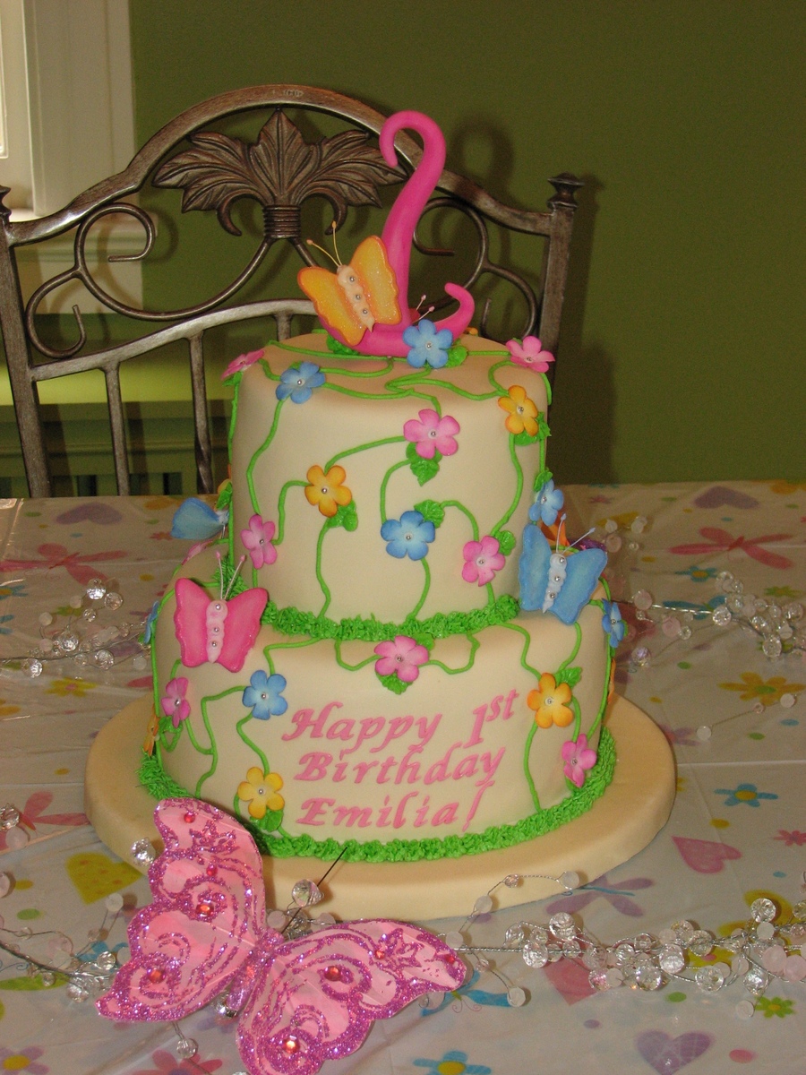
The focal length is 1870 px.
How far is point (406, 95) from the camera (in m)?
1.779
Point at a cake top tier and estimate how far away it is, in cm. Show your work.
Pixel: (386, 477)
Opposite edges: (233, 494), (543, 460)
Span in the image = √((543 - 233)² + (494 - 460)²) = 312 px
Actual span ≈ 15.9 cm
Distance = focal length · actual span / span in the image = 1870 · 15.9 / 312 = 95.3 cm
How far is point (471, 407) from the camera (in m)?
0.946
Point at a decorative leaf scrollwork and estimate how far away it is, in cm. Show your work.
Pixel: (276, 170)
Opposite edges: (156, 174), (401, 170)
Span in the image = √((401 - 156)² + (174 - 170)²) = 245 px
Actual span ≈ 17.6 cm
Distance = focal length · actual span / span in the image = 1870 · 17.6 / 245 = 134.3 cm
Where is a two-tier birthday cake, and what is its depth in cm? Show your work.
Pixel: (399, 602)
Opposite edges: (383, 129), (437, 908)
Span in the image = √((437 - 383)² + (908 - 129)²) = 781 px
Actual span ≈ 40.2 cm
Distance = focal length · actual span / span in the image = 1870 · 40.2 / 781 = 96.3 cm
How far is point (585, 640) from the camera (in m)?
1.001
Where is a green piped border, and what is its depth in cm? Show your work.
Pixel: (413, 847)
Opposite edges: (155, 795), (603, 792)
Span in the image = √((603 - 155)² + (795 - 792)²) = 448 px
Actual span ≈ 23.4 cm
Distance = focal length · actual span / span in the image = 1870 · 23.4 / 448 = 97.7 cm
